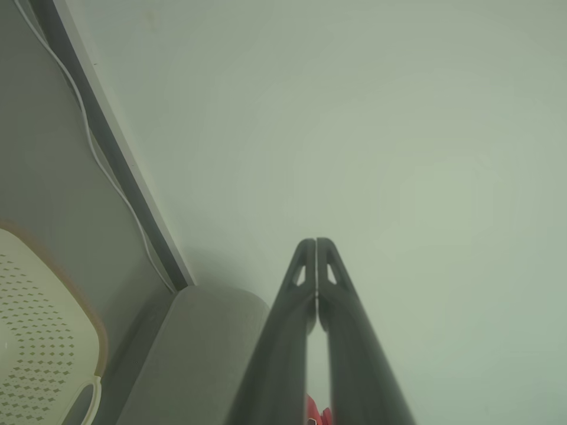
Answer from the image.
How far is the spot at pixel (x=429, y=232) from me, looking through this camera?
A) 1215 millimeters
B) 720 millimeters
B

How far is the spot at pixel (x=419, y=372) from me, looking through this camera?
A) 1076 millimeters
B) 645 millimeters
A

How far is the spot at pixel (x=227, y=112) from me, looking through this camera?
A) 79 millimeters
B) 319 millimeters
C) 642 millimeters
D) 158 millimeters
C

How far is the spot at pixel (x=469, y=284) from me, looking through this camera?
A) 1436 millimeters
B) 786 millimeters
C) 235 millimeters
D) 430 millimeters
B

How far is the spot at pixel (x=442, y=396) from me, looking through this camera?
A) 257 millimeters
B) 532 millimeters
C) 124 millimeters
D) 1100 millimeters
D

How far is the spot at pixel (x=306, y=173) from me, looking through this camera?
A) 334 millimeters
B) 689 millimeters
B

